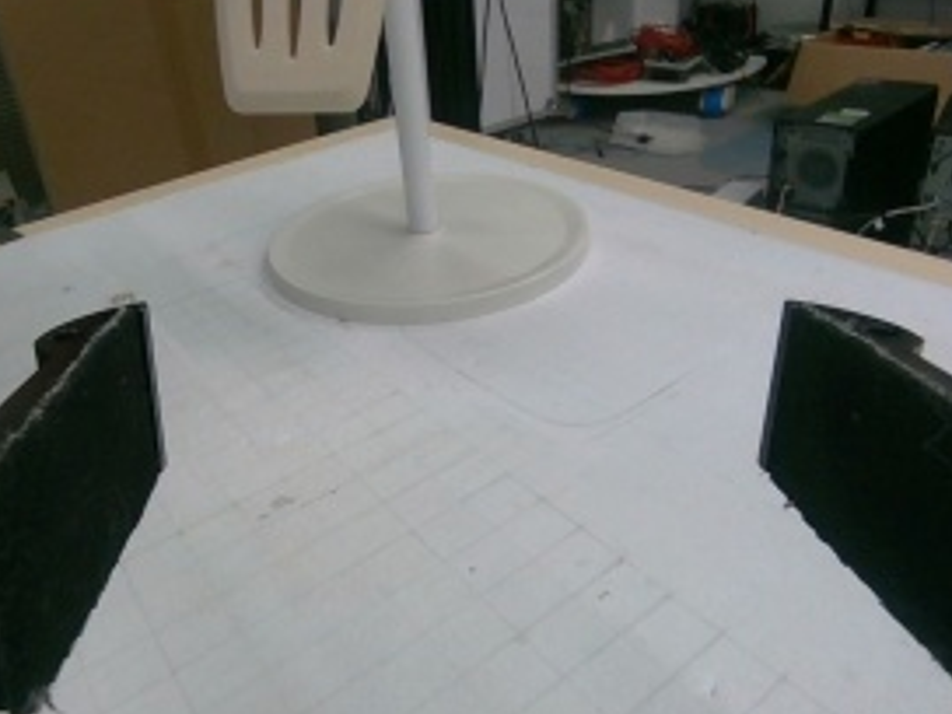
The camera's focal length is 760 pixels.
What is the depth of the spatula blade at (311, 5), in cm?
31.2
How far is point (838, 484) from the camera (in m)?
0.09
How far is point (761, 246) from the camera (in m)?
0.45
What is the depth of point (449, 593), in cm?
25.8
